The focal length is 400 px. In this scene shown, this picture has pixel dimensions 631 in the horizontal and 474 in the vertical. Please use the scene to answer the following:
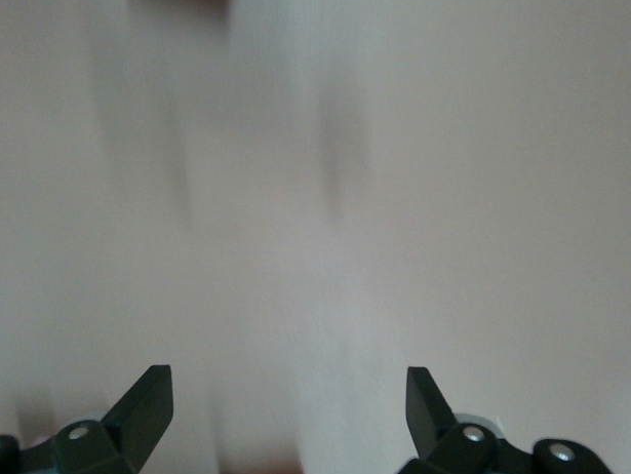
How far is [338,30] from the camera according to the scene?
0.793ft

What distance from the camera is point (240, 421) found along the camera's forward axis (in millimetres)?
285

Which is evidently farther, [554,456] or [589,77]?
[589,77]

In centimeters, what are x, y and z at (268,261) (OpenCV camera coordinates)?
(-3.1, 1.6, 26.5)

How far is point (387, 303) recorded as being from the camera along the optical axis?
276 mm

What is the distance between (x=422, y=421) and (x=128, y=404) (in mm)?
92

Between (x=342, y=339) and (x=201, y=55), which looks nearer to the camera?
(x=201, y=55)

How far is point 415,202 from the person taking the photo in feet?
0.868

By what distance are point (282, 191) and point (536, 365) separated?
225 mm

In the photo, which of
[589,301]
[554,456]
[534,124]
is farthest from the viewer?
[589,301]

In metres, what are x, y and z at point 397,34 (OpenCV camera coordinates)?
(0.051, -0.125, 0.244)

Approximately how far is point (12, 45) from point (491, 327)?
0.356 metres

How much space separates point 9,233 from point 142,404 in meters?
0.197

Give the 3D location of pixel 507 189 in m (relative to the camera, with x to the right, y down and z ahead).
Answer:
(0.129, -0.032, 0.267)

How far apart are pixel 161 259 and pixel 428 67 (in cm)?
21.1

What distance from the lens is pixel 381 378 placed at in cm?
28.6

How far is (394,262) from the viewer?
27.1cm

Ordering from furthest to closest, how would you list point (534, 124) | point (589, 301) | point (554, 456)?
point (589, 301)
point (534, 124)
point (554, 456)

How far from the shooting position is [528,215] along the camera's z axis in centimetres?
27.1

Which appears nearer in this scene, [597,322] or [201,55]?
[201,55]

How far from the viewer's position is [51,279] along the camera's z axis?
10.15 inches

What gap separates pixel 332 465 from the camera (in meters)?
0.296

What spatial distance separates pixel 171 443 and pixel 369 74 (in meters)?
0.289
